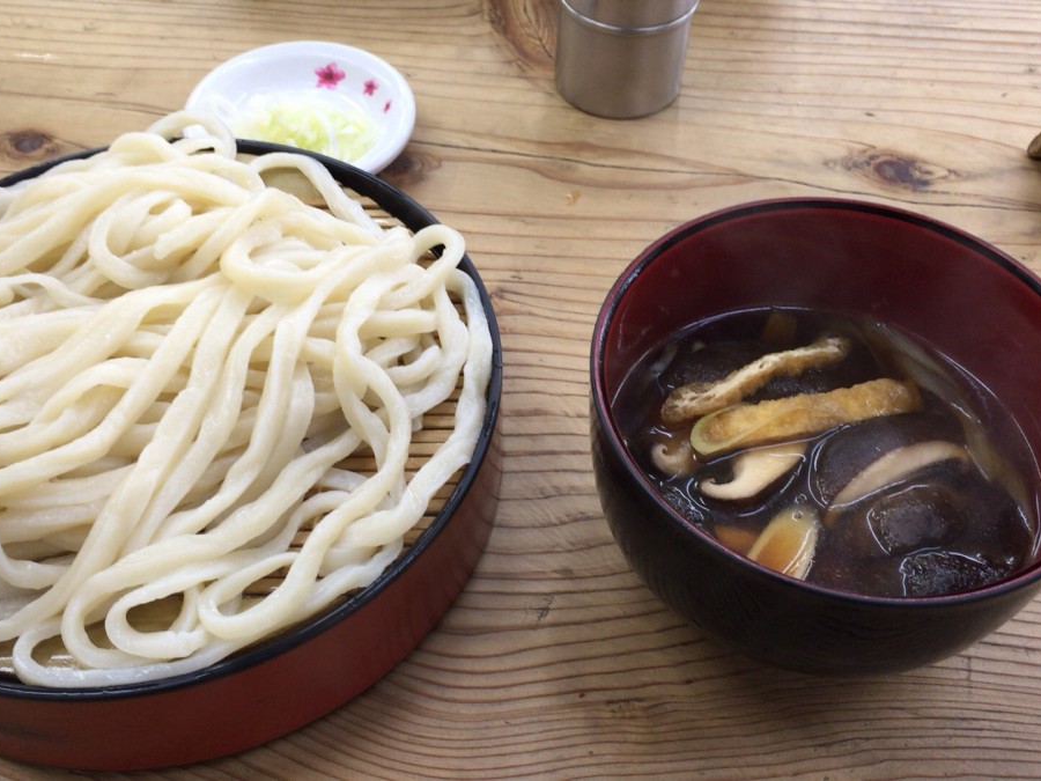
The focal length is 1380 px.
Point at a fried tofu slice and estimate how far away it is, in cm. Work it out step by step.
Pixel: (800, 414)
Endpoints: (689, 436), (917, 392)
Apparent span = √((917 − 689)² + (436 − 392)²) = 232 px
Real span ≈ 6.6 cm
Depth = focal length × real span / apparent span = 1380 × 6.6 / 232 = 39.3 cm
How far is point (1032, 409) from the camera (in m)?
0.386
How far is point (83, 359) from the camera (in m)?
0.410
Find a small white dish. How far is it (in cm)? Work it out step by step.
Pixel: (315, 96)
Endpoints: (198, 82), (412, 116)
Apparent span = √((412 − 198)² + (116 − 82)²) = 217 px
Real span ≈ 9.3 cm
Depth = focal length × real span / apparent span = 1380 × 9.3 / 217 = 59.1 cm
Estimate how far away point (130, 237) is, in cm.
44.3
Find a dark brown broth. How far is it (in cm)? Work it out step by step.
Pixel: (884, 523)
Endpoints: (630, 373), (1034, 536)
Apparent span = √((1034 − 630)² + (536 − 373)²) = 436 px
Real span ≈ 12.1 cm
Depth = focal length × real span / apparent span = 1380 × 12.1 / 436 = 38.3 cm
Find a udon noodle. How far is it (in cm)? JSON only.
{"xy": [147, 405], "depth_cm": 41.1}
